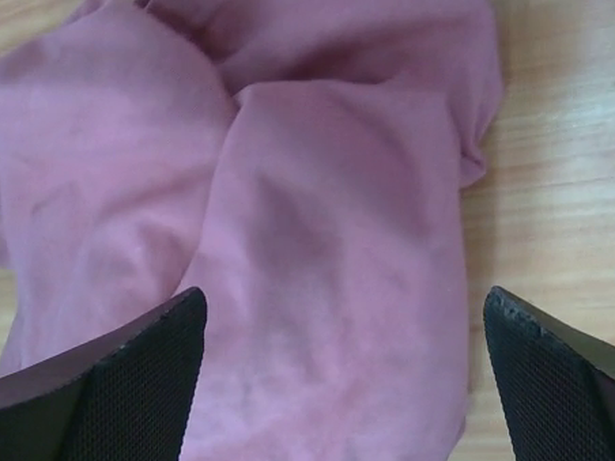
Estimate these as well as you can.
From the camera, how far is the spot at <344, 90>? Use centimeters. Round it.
17 cm
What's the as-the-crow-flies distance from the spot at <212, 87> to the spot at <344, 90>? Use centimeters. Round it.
4 cm
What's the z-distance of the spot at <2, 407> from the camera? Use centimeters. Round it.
7 cm
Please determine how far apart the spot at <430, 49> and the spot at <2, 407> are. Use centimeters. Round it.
16 cm
